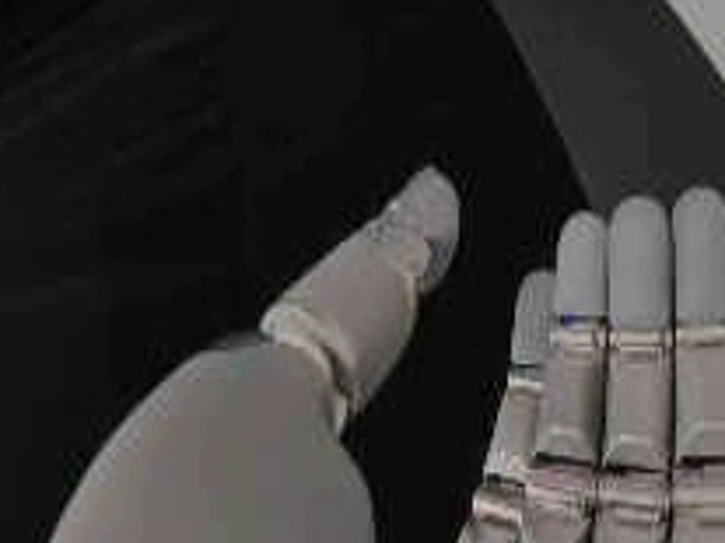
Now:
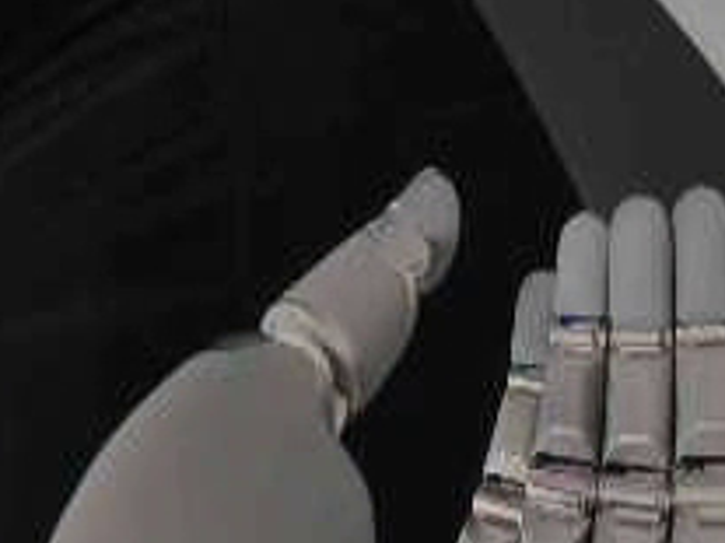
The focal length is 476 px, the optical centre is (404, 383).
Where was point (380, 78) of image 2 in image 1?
[391, 67]
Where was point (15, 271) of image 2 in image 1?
[18, 243]
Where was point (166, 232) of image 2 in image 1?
[170, 212]
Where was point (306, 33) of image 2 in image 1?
[318, 17]
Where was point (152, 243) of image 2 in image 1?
[156, 222]
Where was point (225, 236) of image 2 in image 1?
[230, 219]
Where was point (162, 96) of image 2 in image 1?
[171, 73]
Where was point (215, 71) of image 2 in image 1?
[225, 51]
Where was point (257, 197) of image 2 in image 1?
[263, 182]
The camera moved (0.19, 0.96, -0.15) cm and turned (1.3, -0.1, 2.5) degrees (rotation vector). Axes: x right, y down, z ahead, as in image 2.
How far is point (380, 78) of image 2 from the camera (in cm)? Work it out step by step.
Match in image 1: (391, 67)
Lens distortion: too large to triangulate
Depth ≈ 92.4 cm
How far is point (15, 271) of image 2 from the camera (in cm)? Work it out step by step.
Match in image 1: (18, 243)
Lens distortion: too large to triangulate
Depth ≈ 82.5 cm
